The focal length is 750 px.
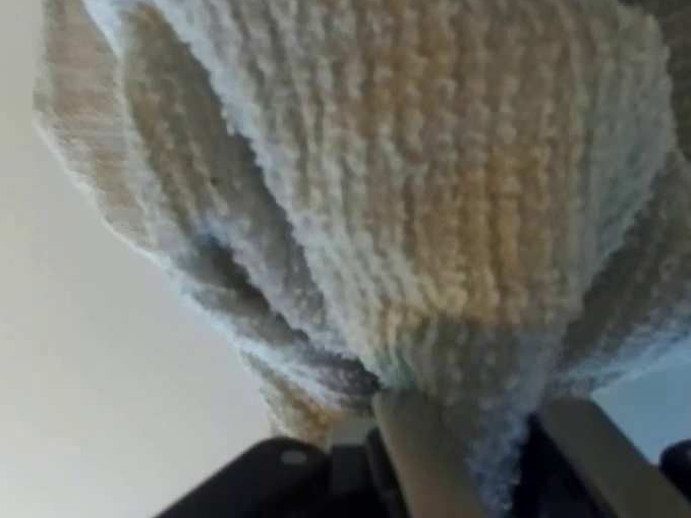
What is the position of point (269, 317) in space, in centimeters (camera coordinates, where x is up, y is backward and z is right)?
(-1.1, -14.0, -1.4)

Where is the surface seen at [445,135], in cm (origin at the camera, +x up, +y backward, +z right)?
(1.8, -11.2, 1.5)

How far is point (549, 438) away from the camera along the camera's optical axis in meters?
0.114

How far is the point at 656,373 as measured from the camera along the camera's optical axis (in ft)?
0.678

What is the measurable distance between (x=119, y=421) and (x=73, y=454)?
1.71 inches

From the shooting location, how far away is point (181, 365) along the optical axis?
0.922 feet

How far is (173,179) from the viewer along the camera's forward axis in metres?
0.129

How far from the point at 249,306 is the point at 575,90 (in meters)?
0.067

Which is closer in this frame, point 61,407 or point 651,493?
point 651,493

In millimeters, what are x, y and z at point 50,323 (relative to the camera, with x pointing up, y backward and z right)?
(-27, -303, -122)

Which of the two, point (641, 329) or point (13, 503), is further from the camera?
point (13, 503)

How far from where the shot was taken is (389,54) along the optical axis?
0.110 meters

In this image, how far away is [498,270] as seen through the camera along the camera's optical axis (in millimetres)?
116

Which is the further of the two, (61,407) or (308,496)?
(61,407)

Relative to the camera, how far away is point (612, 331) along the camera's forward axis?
13.6 cm

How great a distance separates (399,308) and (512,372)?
0.068ft

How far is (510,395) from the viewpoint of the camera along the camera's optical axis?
0.121 m

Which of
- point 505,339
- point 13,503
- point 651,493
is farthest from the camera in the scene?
point 13,503

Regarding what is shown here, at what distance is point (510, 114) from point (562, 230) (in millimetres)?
19

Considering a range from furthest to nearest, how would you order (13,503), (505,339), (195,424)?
(13,503) → (195,424) → (505,339)

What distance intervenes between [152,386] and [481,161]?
0.705 feet

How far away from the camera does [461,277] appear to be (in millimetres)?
117

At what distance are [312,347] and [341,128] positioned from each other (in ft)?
0.147
